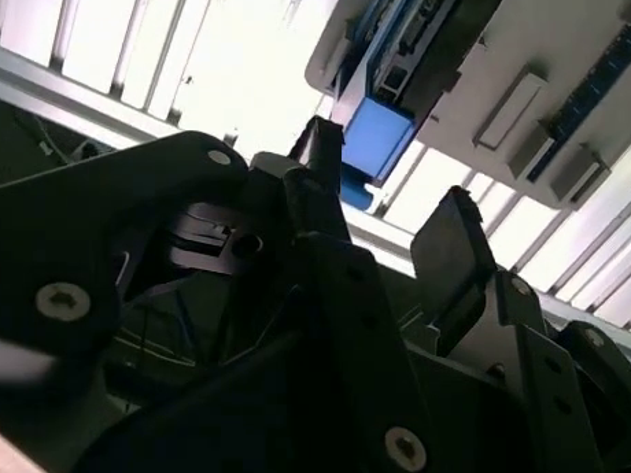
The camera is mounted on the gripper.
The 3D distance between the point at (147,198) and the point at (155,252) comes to 0.015 m.
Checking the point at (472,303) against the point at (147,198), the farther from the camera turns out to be the point at (472,303).
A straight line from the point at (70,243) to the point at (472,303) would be 0.085 m long.
